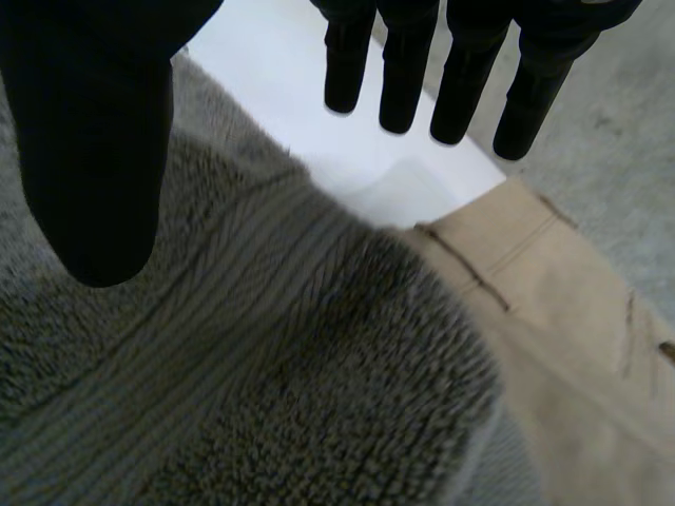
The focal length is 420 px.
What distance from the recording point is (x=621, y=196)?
438mm

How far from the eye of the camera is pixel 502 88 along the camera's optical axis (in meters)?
0.47

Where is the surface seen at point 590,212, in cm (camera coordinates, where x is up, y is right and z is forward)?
(4.2, 28.6, 46.1)

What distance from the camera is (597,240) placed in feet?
1.53

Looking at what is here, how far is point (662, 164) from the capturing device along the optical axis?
0.41 meters

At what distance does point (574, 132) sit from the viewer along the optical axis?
440 millimetres

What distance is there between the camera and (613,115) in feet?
1.36

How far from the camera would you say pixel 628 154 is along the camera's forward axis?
0.42 meters

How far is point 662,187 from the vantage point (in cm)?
41.5

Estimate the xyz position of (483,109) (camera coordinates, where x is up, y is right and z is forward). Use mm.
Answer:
(164, 175, 482)

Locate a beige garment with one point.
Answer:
(570,349)
